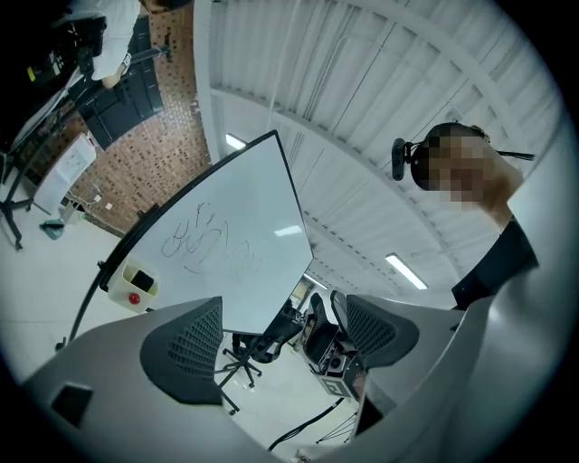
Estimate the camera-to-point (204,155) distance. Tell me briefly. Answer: Around 7.9 ft.
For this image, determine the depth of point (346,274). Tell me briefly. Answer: The camera is 12.5 ft from point (346,274).
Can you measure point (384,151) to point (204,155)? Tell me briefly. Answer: Somewhere around 10.3 ft.
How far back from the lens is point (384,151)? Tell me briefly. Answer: It's 4.0 ft away.
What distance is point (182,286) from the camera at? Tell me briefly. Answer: Its depth is about 1.4 ft.
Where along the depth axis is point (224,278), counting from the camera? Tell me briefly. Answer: Around 1.9 ft.
